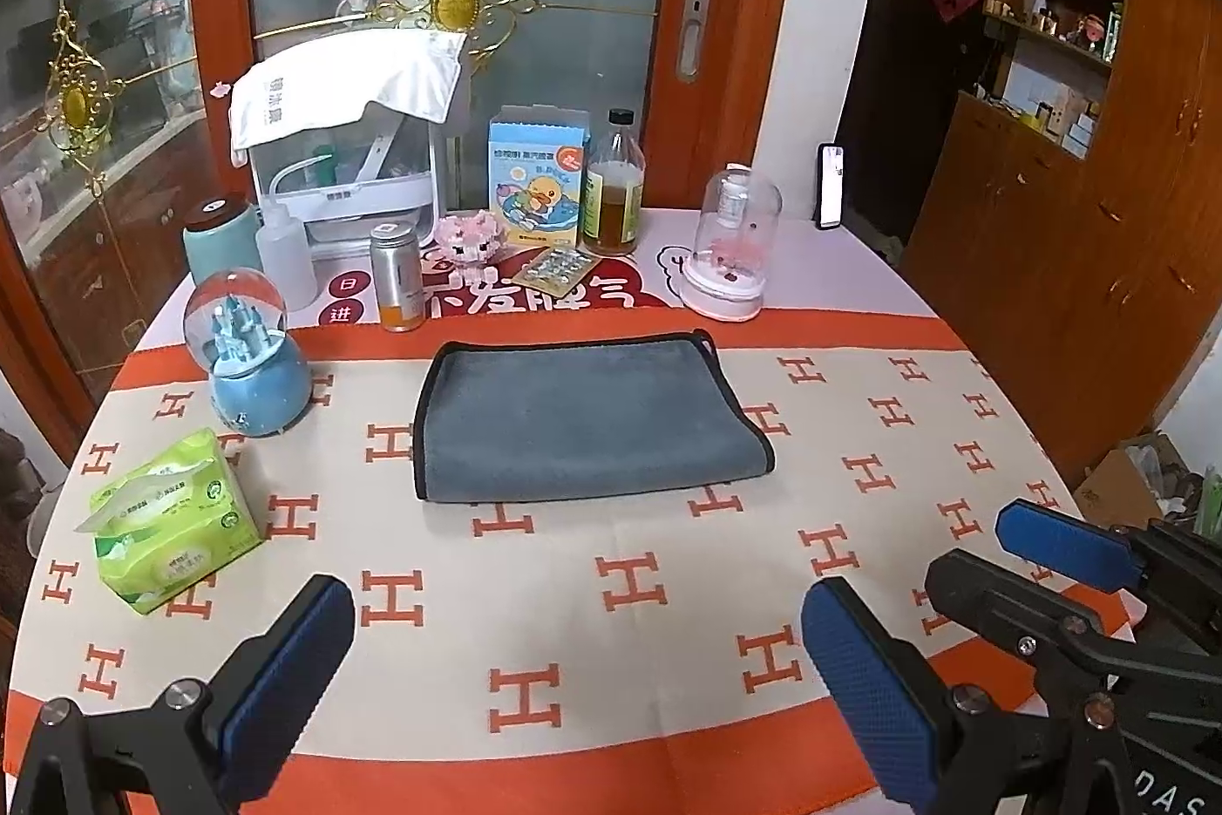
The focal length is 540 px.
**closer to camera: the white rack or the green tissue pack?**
The green tissue pack.

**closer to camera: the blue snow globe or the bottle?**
The blue snow globe.

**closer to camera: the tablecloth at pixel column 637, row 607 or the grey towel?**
The tablecloth.

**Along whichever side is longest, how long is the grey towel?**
Approx. 298 millimetres.

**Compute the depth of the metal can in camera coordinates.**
Approx. 516 millimetres.

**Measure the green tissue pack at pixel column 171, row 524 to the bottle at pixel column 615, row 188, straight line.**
Approx. 599 millimetres.

